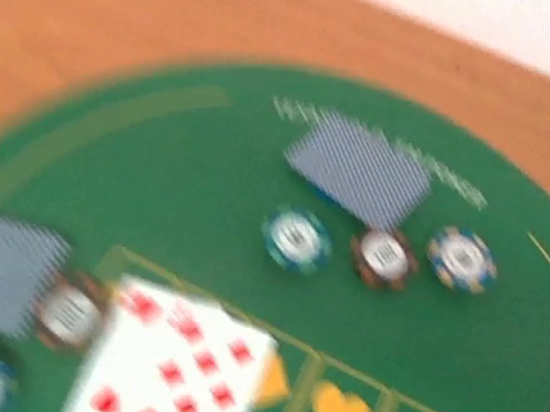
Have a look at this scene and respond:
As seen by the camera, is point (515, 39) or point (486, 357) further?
point (515, 39)

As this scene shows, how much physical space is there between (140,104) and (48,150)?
0.073m

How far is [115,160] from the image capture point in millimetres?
403

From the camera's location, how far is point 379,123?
0.450m

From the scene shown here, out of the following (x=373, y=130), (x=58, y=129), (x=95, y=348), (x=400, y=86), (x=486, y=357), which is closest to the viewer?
(x=95, y=348)

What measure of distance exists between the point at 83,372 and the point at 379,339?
0.556ft

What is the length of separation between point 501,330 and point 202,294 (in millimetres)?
185

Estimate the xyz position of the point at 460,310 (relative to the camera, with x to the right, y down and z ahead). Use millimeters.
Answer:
(115, 64, 381)

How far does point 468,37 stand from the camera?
508 mm

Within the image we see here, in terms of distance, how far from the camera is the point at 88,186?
39.0cm

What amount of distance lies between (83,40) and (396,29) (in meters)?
0.259

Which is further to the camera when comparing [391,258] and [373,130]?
[373,130]

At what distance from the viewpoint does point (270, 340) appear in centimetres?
35.4

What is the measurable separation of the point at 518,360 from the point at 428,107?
7.71 inches

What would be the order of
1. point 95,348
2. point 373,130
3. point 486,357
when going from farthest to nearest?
point 373,130 > point 486,357 > point 95,348

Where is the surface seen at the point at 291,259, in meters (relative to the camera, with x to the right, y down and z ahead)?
(0.010, 0.032, 0.368)

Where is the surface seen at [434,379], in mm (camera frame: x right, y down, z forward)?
(92, 100, 356)

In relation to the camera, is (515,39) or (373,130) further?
(515,39)

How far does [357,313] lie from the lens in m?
0.371

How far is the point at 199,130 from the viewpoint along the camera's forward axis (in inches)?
16.73

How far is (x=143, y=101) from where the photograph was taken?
43.2 cm

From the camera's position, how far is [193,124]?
42.8 centimetres

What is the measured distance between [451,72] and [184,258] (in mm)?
271
